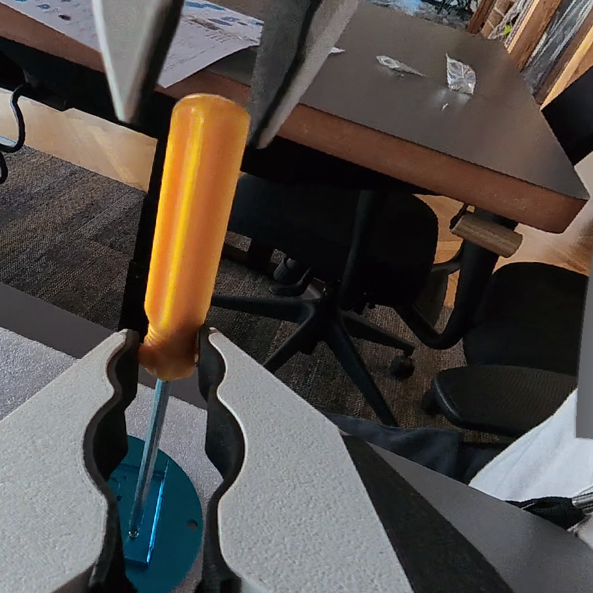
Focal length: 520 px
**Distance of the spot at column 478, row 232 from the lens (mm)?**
605 mm

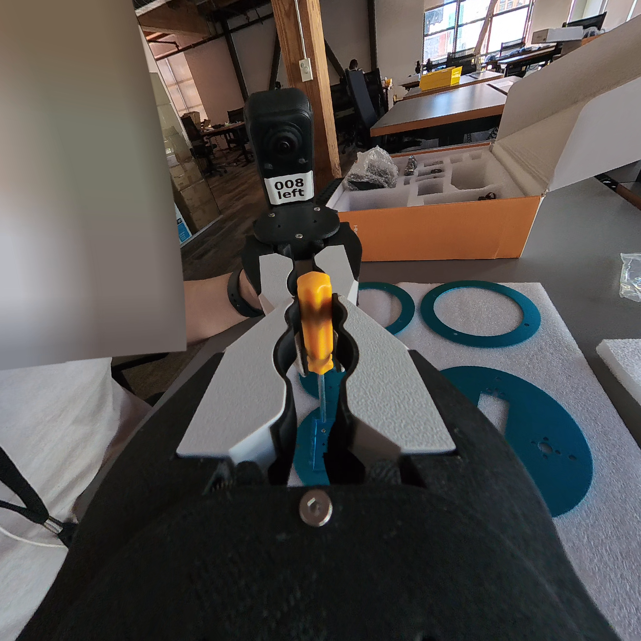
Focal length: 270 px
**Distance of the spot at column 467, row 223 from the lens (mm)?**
365 mm

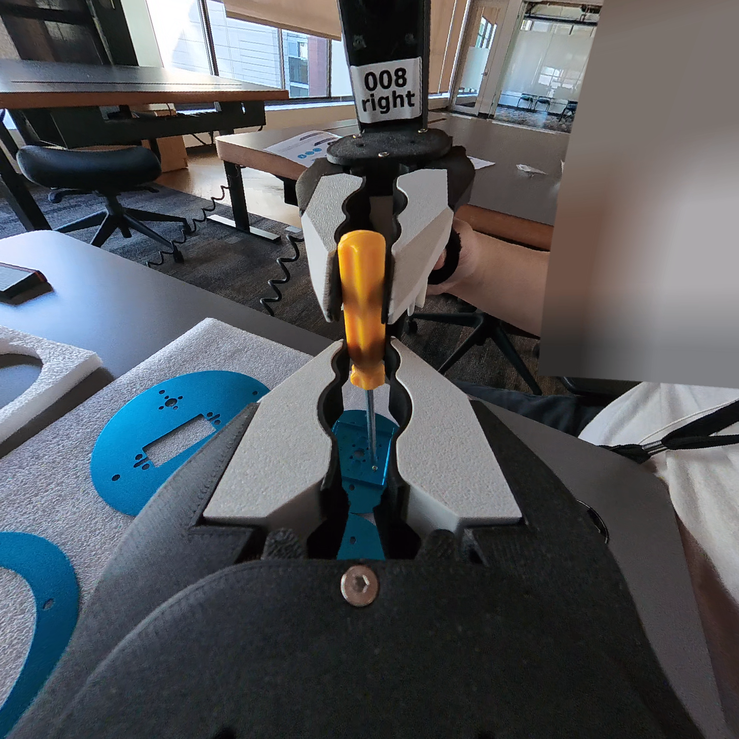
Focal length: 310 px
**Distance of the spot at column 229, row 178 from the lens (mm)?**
1824 mm

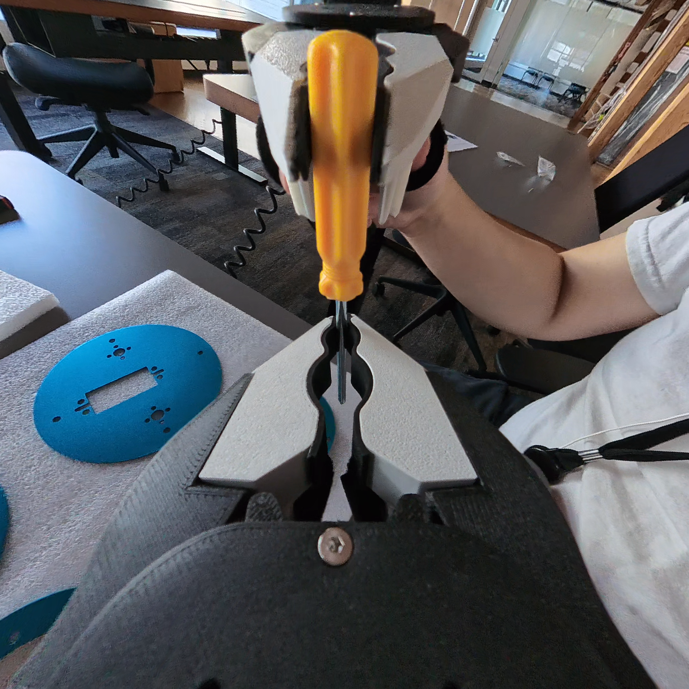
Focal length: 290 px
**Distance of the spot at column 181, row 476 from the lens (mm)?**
65 mm

